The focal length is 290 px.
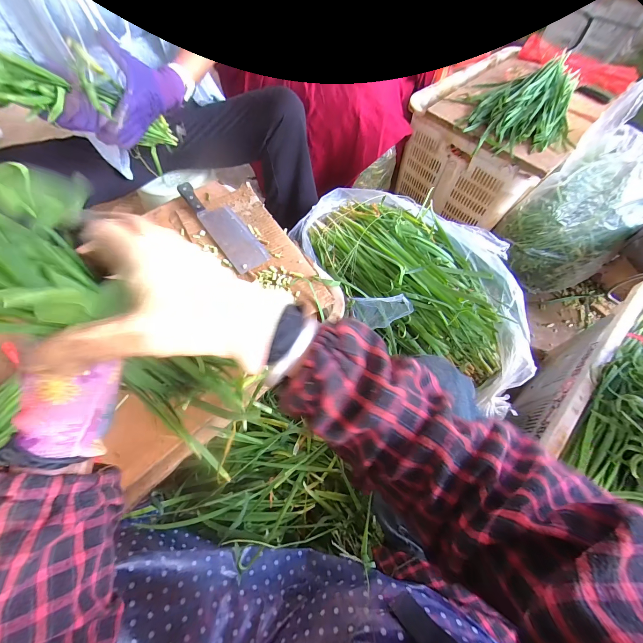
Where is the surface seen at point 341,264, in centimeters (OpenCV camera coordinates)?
(4.4, -12.3, 62.3)

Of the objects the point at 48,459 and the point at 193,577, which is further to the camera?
the point at 193,577

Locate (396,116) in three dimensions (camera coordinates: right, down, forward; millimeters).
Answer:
(211, -575, 809)

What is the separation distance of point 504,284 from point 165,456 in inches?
26.16

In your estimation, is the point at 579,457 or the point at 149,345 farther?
the point at 579,457

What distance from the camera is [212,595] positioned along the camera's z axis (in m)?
0.34

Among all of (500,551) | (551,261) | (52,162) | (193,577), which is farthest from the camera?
(551,261)

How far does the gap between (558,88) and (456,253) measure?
0.58m

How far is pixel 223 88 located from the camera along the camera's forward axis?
960 mm

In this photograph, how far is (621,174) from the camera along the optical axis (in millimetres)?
704

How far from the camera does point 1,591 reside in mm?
146

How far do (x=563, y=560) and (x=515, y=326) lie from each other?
454mm

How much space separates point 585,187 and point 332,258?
2.276 feet

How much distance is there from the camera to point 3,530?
15.8 centimetres

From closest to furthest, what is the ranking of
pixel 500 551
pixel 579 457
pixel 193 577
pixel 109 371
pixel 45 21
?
pixel 500 551
pixel 109 371
pixel 193 577
pixel 579 457
pixel 45 21

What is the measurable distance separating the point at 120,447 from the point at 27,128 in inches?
74.91

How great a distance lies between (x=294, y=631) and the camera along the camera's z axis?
303 mm

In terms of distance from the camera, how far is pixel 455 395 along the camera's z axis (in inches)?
15.16

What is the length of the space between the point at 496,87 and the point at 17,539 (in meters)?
1.26

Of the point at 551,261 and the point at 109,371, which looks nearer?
the point at 109,371

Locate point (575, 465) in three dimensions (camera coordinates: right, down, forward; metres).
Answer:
(0.388, 0.220, 0.440)

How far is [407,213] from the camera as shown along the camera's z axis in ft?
2.28

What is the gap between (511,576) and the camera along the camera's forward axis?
6.43 inches
